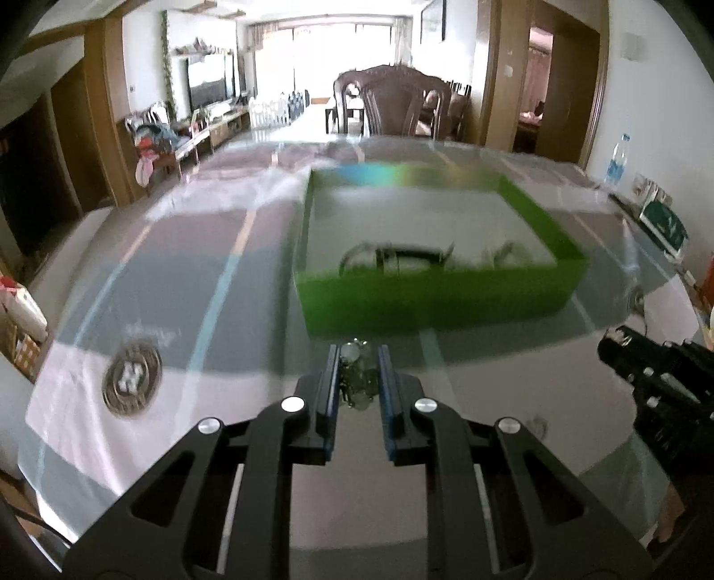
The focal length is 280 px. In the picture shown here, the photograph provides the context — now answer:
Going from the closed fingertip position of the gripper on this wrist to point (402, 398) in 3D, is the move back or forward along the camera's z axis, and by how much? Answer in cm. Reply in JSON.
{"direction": "back", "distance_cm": 4.8}

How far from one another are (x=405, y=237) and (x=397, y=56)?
597.2 centimetres

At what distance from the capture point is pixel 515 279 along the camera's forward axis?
0.651 feet

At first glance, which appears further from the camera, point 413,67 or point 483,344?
point 413,67

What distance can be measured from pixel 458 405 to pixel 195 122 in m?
3.851

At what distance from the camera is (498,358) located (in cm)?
21.5

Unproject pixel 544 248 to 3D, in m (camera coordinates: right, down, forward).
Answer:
(0.223, -0.041, 0.270)

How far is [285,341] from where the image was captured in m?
0.228

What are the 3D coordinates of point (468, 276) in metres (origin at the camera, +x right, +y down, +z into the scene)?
(0.082, -0.005, 0.191)

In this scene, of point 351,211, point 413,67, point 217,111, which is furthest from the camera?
point 217,111

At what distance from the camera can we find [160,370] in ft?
0.639

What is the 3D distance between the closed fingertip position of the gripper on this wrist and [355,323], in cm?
8.8

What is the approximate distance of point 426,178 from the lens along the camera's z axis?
346 millimetres

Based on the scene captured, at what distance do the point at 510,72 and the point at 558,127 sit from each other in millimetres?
1325

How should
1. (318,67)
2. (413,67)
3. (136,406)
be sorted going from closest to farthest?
(136,406)
(413,67)
(318,67)

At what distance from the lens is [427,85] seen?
2.701 feet

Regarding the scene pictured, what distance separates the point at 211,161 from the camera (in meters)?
0.573

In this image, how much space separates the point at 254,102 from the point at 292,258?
4.939 metres

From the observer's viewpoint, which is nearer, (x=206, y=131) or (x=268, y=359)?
(x=268, y=359)

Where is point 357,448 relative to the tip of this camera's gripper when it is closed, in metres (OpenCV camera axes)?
(0.000, 0.079, 0.034)

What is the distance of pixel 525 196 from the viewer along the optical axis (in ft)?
0.967

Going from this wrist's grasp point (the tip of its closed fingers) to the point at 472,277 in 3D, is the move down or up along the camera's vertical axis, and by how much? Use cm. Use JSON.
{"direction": "up", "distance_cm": 3.9}

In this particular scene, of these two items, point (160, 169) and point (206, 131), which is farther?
point (206, 131)

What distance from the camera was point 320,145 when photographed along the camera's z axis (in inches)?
24.39

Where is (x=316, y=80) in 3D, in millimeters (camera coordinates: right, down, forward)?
(-815, -4081, 4394)

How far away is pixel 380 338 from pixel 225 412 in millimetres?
144

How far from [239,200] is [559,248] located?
0.465 metres
